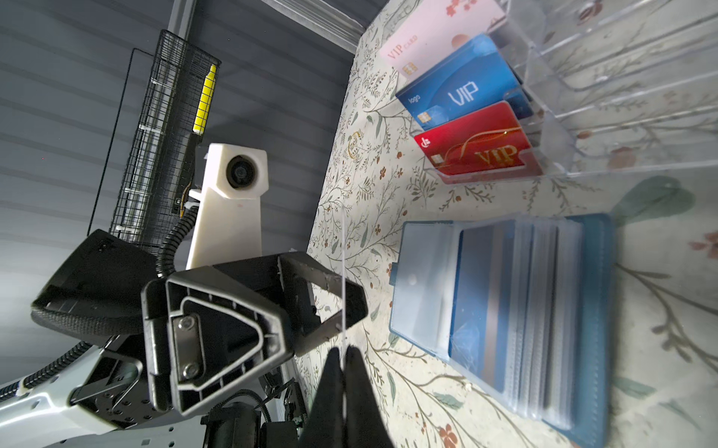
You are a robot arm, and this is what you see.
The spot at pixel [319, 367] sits 412 mm from the camera.
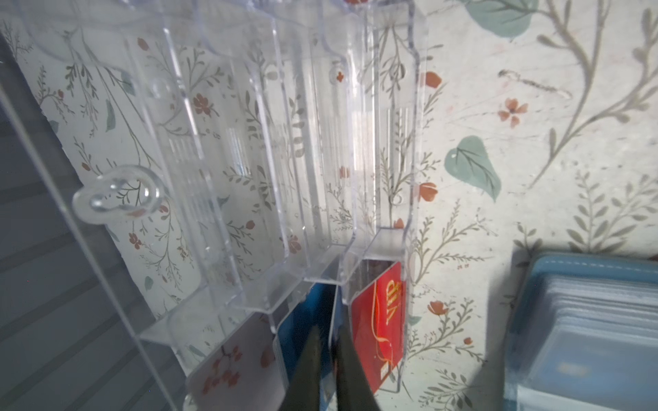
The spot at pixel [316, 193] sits 152 mm from the camera.
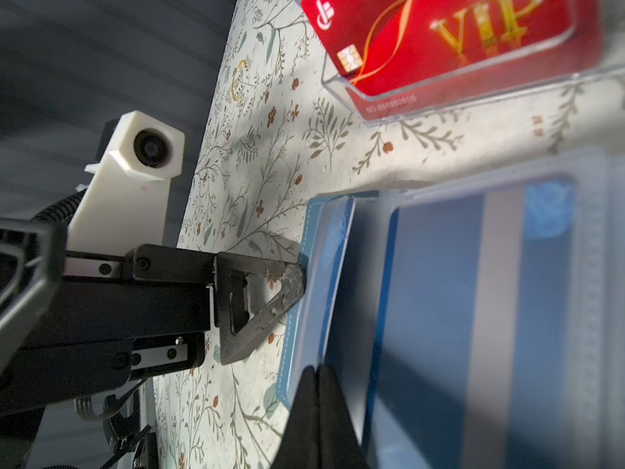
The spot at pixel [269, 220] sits 213 mm from the camera.
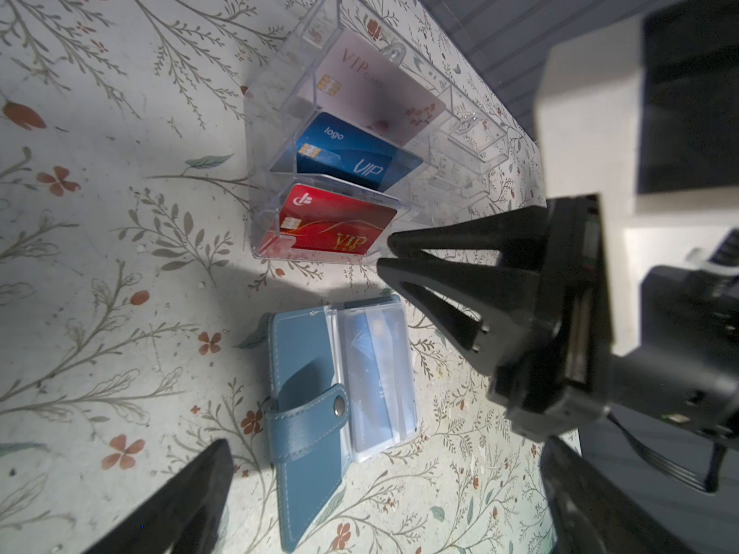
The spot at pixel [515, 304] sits 117 mm from the camera.
